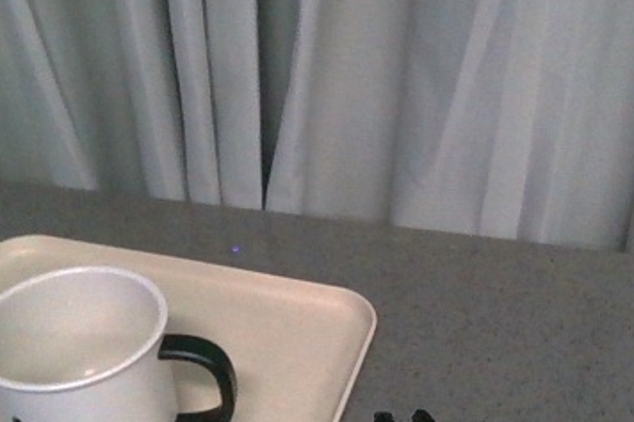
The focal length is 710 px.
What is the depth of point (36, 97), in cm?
59.4
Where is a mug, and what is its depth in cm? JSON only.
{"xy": [70, 346], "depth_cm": 39.3}
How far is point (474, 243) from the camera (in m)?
0.571
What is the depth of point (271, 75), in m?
0.539
